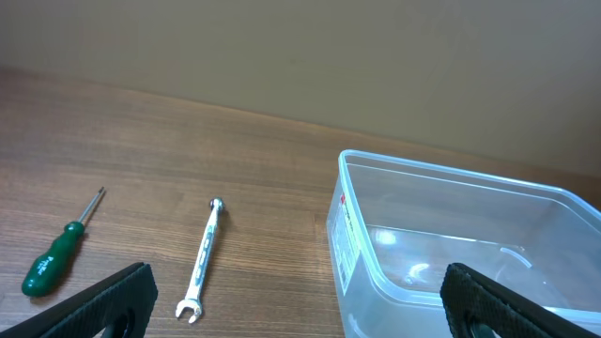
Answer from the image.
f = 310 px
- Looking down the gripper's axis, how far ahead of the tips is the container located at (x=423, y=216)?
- 24.6 centimeters
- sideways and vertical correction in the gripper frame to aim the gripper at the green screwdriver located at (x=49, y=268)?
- 20.0 centimeters to the left, 10.3 centimeters down
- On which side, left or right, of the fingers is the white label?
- Right
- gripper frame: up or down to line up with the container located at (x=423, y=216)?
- Down
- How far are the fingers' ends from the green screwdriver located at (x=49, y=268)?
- 25.0 centimeters
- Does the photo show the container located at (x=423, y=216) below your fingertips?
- No
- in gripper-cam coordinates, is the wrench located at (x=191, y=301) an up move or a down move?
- Down
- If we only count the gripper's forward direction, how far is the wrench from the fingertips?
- 10.3 centimeters
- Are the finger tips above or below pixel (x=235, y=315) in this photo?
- Above
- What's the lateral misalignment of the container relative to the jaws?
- 15.2 centimeters to the right
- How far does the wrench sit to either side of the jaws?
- 8.9 centimeters to the left
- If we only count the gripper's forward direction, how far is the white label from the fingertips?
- 15.1 centimeters
